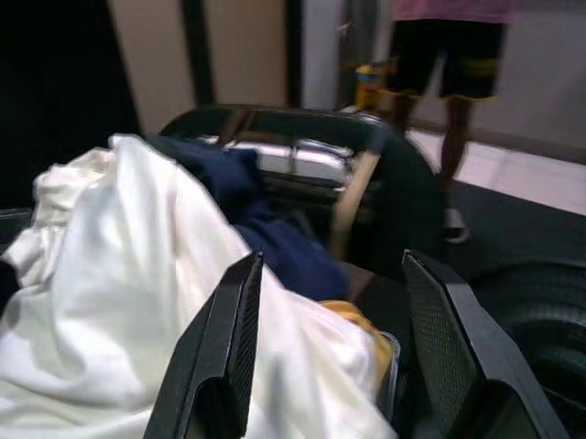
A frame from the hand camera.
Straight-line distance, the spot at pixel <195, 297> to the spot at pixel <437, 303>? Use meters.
0.122m

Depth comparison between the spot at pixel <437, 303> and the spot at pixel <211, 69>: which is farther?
The spot at pixel <211, 69>

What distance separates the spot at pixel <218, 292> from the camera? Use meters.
0.089m

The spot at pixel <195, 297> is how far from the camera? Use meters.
0.178m

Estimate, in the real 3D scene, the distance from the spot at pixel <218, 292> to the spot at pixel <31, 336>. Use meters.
0.140m

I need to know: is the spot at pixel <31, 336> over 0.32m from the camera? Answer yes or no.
No

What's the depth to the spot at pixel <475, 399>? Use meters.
0.071m

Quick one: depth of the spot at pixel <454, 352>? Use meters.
0.078m

